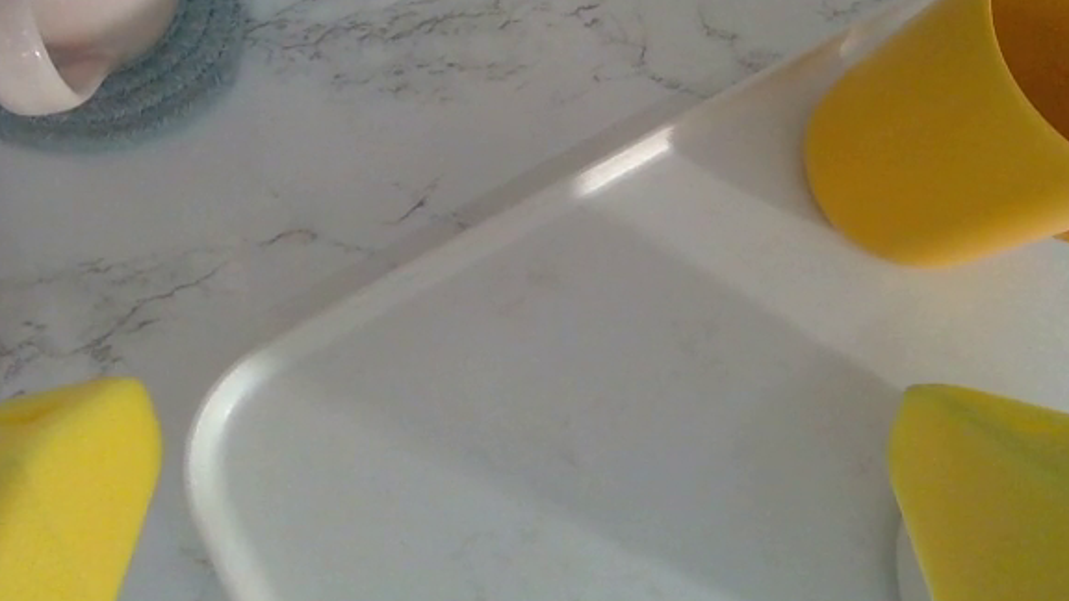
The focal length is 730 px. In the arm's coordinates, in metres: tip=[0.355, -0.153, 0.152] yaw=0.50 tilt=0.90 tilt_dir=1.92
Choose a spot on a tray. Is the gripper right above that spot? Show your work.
Tray: pixel (598, 421)
Where the gripper would land: (436, 453)
Error right in the picture ≈ 0.051 m
Error up in the picture ≈ 0.011 m
Picture right, in the arm's axes = (cos(yaw), sin(yaw)) = (cos(0.50), sin(0.50)) = (0.878, 0.479)
Picture up, in the arm's axes = (-sin(yaw), cos(yaw)) = (-0.479, 0.878)
Move = error right × picture right + error up × picture up = 0.051 × (0.878, 0.479) + 0.011 × (-0.479, 0.878) = (0.040, 0.034) m
Target = tip + move = (0.355, -0.153) + (0.040, 0.034) = (0.395, -0.119) m
Distance to move = √(0.040² + 0.034²) = 0.052 m
Lined up (within 0.02 m)? 0.052 ≥ 0.02, so no
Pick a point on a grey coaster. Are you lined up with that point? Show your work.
Grey coaster: pixel (169, 86)
Where the gripper would land: (436, 453)
Error right in the picture ≈ -0.096 m
Error up in the picture ≈ 0.114 m
Picture right, in the arm's axes = (cos(yaw), sin(yaw)) = (cos(0.50), sin(0.50)) = (0.878, 0.479)
Picture up, in the arm's axes = (-sin(yaw), cos(yaw)) = (-0.479, 0.878)
Move = error right × picture right + error up × picture up = -0.096 × (0.878, 0.479) + 0.114 × (-0.479, 0.878) = (-0.139, 0.054) m
Target = tip + move = (0.355, -0.153) + (-0.139, 0.054) = (0.216, -0.099) m
Distance to move = √((-0.139)² + 0.054²) = 0.149 m
Lined up (within 0.02 m)? 0.149 ≥ 0.02, so no
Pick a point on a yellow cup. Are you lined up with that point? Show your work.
Yellow cup: pixel (960, 147)
Where the gripper would land: (436, 453)
Error right in the picture ≈ 0.137 m
Error up in the picture ≈ 0.081 m
Picture right, in the arm's axes = (cos(yaw), sin(yaw)) = (cos(0.50), sin(0.50)) = (0.878, 0.479)
Picture up, in the arm's axes = (-sin(yaw), cos(yaw)) = (-0.479, 0.878)
Move = error right × picture right + error up × picture up = 0.137 × (0.878, 0.479) + 0.081 × (-0.479, 0.878) = (0.081, 0.137) m
Target = tip + move = (0.355, -0.153) + (0.081, 0.137) = (0.436, -0.016) m
Distance to move = √(0.081² + 0.137²) = 0.159 m
Lined up (within 0.02 m)? 0.159 ≥ 0.02, so no
